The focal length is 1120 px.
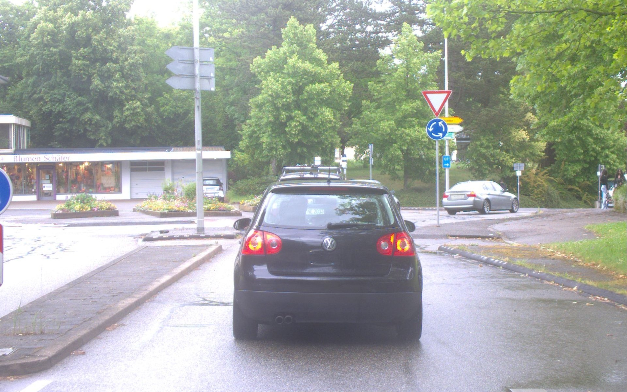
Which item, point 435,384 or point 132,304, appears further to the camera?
point 132,304

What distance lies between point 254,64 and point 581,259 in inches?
2386

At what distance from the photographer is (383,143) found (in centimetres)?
6939

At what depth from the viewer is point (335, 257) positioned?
9.53m

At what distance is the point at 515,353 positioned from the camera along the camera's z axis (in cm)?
971

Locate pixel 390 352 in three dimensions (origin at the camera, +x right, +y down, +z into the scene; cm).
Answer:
(69, 140, 982)

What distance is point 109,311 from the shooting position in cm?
1165

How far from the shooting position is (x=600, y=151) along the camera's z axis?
76633 mm

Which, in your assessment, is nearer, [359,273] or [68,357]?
[68,357]

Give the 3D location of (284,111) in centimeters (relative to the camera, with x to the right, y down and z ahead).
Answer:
(-157, -463, 6446)

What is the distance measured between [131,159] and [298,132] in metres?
13.6

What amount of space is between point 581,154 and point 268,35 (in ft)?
76.0

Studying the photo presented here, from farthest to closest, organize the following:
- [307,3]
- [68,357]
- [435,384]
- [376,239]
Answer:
[307,3]
[376,239]
[68,357]
[435,384]

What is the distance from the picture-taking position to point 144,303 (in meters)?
12.6

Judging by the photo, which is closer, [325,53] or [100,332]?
[100,332]

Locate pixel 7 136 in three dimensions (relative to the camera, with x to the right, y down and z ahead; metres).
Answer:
(-21.42, -3.93, 78.89)

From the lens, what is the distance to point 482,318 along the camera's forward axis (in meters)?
12.1

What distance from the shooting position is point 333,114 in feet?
211

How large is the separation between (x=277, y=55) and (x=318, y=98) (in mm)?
3843

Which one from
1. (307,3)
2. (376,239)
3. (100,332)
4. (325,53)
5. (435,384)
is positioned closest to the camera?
(435,384)

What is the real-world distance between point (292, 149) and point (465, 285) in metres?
48.5

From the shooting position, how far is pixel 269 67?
216 feet

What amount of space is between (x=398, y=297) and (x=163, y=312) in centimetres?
387
